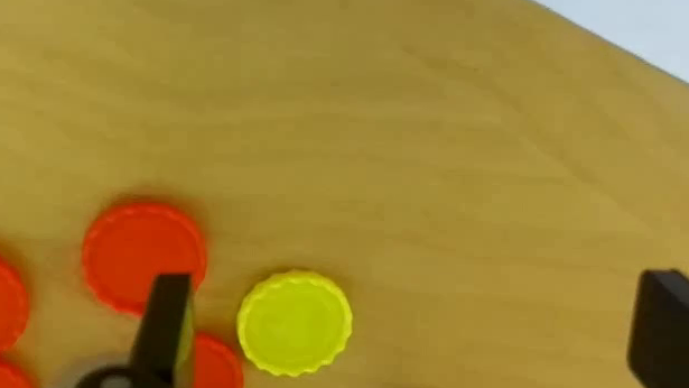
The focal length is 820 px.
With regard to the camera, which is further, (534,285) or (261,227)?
(534,285)

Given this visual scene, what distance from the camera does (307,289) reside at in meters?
0.220

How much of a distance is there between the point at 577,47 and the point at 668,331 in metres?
0.088

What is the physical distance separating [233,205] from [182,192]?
0.045ft

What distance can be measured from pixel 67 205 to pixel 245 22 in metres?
0.063

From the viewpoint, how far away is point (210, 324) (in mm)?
223

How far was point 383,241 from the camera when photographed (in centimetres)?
22.5

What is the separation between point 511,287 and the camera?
0.791ft

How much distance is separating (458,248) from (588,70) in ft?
0.189

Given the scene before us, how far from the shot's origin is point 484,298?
0.240m

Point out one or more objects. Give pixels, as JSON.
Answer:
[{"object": "ridged yellow ring", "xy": [292, 322]}]

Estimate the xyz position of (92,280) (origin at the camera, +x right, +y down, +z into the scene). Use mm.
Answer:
(-64, 22, 204)

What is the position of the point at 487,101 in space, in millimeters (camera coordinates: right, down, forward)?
(36, -24, 215)

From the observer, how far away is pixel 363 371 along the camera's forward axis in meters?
0.242

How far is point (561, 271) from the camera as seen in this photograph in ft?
0.797

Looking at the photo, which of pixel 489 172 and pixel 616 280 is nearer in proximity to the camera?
pixel 489 172

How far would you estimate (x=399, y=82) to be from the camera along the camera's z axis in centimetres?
20.7

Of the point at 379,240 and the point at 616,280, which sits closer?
the point at 379,240
